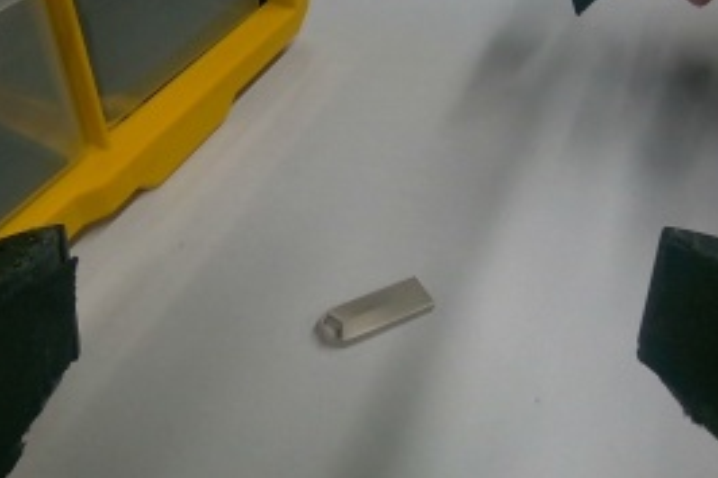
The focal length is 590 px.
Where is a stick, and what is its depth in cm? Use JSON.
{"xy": [379, 311], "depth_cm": 19.3}
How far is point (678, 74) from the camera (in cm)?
29.8
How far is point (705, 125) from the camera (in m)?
0.271
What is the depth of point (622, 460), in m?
0.166
